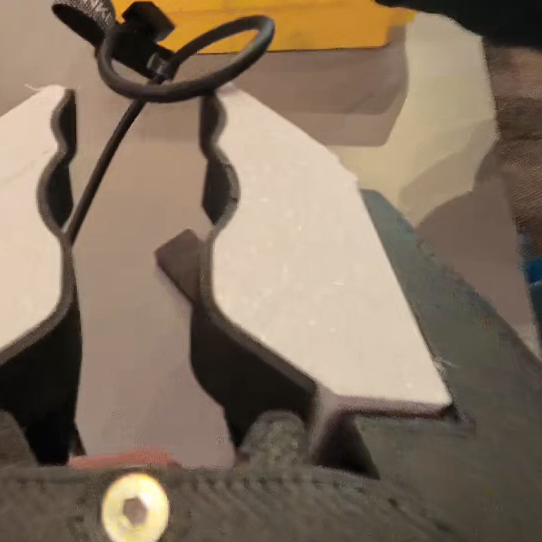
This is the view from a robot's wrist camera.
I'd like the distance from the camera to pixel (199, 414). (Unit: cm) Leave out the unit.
31.9
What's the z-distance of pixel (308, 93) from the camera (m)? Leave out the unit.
0.451
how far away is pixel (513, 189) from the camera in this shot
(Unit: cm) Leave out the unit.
127.2
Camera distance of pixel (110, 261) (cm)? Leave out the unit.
37.1
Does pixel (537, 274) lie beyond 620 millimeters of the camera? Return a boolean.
true
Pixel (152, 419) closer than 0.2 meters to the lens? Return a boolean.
false
